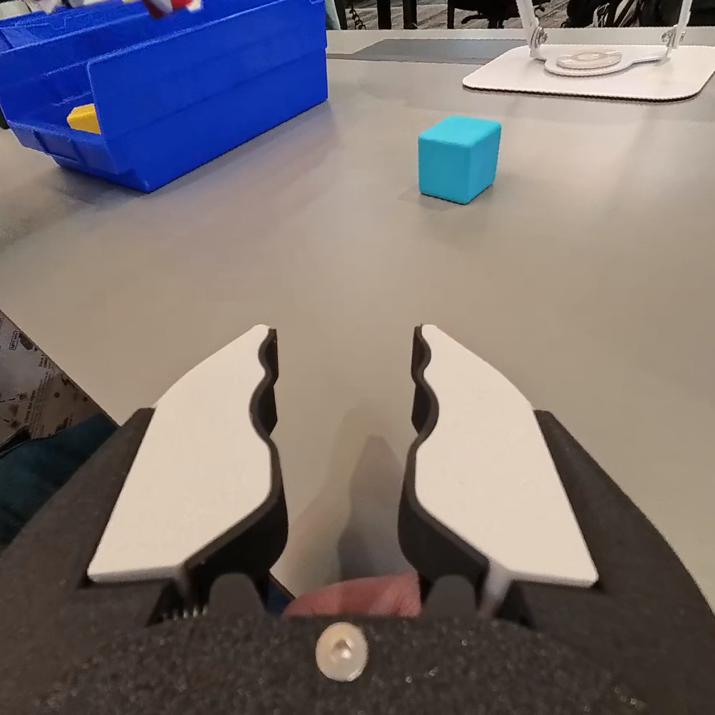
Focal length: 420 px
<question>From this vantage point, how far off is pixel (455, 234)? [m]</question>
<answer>Approximately 0.274m.</answer>
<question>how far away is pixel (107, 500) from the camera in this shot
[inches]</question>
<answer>Maybe 2.7in.</answer>
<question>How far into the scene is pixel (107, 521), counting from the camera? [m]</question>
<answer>0.067m.</answer>
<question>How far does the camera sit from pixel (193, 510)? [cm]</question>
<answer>The camera is 6.9cm from pixel (193, 510).</answer>
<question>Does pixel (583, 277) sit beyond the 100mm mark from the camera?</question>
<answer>yes</answer>
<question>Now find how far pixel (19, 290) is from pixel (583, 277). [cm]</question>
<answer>Around 36.6cm.</answer>
